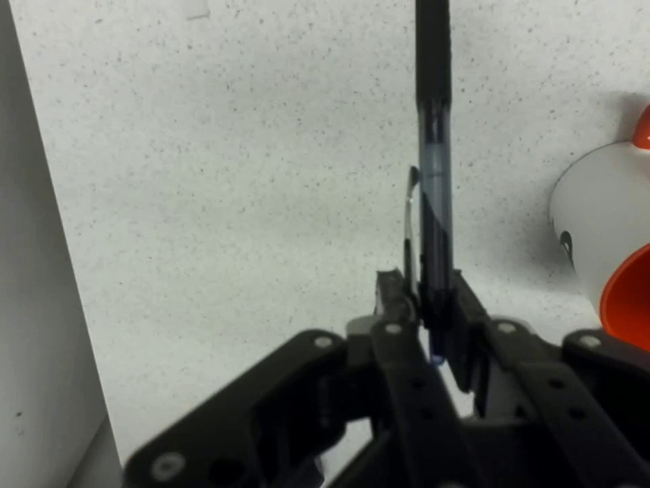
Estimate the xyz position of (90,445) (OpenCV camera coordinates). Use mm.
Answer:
(-301, 259, 638)

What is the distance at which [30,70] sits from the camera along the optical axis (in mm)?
318

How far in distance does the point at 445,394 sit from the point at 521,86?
245 millimetres

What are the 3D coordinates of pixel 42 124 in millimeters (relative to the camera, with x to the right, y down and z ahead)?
(-192, -81, 338)

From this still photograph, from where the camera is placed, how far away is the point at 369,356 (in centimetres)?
12.3

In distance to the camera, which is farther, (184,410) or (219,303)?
(184,410)

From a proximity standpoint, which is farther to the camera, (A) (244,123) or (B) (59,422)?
(B) (59,422)

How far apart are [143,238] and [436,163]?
29.0 cm

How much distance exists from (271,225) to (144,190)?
0.307 ft

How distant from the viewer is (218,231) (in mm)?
368

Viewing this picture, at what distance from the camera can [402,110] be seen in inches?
11.95

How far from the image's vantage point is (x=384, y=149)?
0.319m

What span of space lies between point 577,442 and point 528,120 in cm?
25.5

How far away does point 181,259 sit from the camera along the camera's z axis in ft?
1.267

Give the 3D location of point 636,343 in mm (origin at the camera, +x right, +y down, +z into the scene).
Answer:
(163, 52, 260)

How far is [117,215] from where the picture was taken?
0.370 meters

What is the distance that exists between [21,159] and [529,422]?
466mm

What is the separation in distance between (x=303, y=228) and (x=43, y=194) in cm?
27.2

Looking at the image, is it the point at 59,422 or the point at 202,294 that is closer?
the point at 202,294

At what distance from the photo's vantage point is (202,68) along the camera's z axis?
30.4cm

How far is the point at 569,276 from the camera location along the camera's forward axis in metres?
0.354

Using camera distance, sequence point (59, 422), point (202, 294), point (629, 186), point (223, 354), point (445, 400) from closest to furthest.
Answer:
point (445, 400)
point (629, 186)
point (202, 294)
point (223, 354)
point (59, 422)

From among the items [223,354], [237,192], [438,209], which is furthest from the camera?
[223,354]
